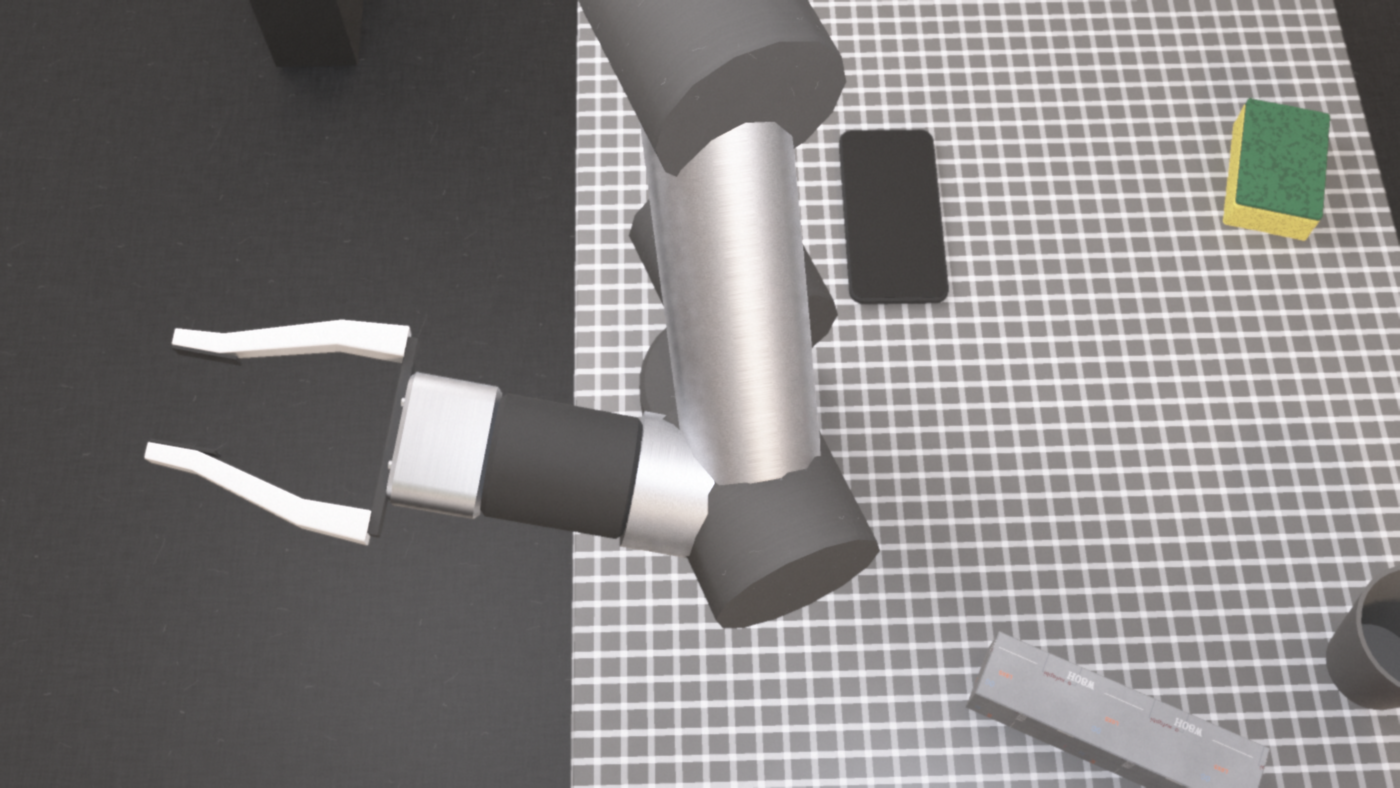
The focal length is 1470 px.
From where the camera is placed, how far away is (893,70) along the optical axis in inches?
48.19

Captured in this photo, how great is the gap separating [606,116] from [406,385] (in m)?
0.48

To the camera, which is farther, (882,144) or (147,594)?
(147,594)

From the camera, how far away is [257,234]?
1.95m

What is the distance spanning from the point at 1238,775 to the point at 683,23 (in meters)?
0.61

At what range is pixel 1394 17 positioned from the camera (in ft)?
6.95

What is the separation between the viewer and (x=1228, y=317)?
1.12 meters

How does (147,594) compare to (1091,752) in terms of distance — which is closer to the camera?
(1091,752)

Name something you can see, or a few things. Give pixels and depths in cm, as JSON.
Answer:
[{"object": "box", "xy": [1109, 722], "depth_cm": 95.1}]

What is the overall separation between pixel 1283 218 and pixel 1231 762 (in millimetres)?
433

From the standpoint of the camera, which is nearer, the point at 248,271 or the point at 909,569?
the point at 909,569

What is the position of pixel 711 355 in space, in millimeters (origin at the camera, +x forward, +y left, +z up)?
(733, -6, 19)

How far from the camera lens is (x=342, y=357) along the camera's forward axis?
6.152ft

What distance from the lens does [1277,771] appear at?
3.208 ft

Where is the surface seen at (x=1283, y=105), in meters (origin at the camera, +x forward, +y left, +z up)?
(1.167, -0.463, 0.229)

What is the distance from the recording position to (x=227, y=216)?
196.5 centimetres

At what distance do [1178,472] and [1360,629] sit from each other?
0.18m

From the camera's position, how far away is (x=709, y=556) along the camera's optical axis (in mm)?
765
